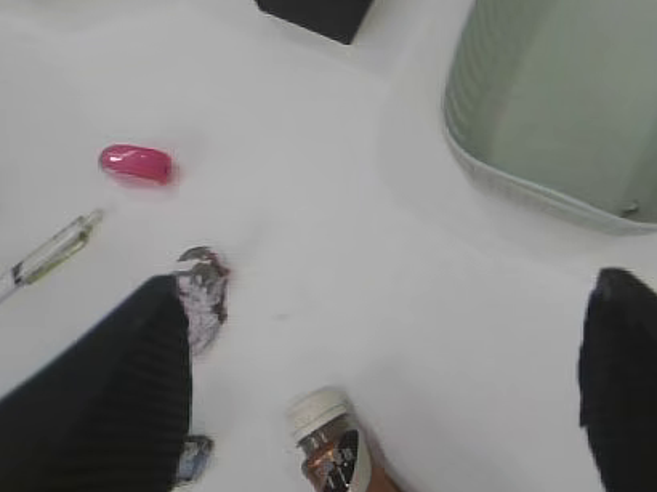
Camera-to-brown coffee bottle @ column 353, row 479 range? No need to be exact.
405mm
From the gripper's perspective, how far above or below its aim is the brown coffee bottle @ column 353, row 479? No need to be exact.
258mm down
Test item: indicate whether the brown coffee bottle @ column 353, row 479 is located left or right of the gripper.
Left
